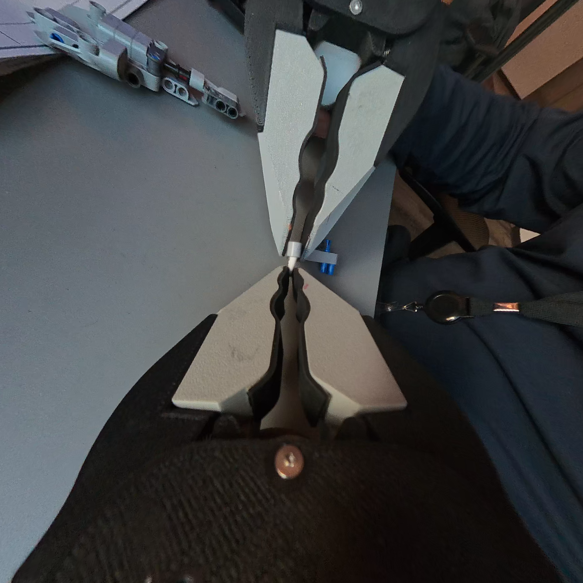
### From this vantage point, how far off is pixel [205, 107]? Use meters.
The depth is 0.170 meters.

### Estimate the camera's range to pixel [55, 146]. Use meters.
About 0.120 meters from the camera.

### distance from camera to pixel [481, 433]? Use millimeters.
The camera is 189 millimeters from pixel [481, 433].

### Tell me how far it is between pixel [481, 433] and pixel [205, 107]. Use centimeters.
Straight line: 31.5 centimeters.

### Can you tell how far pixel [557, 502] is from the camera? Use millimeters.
That's 158 millimeters.

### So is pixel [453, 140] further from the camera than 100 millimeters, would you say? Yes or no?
Yes.

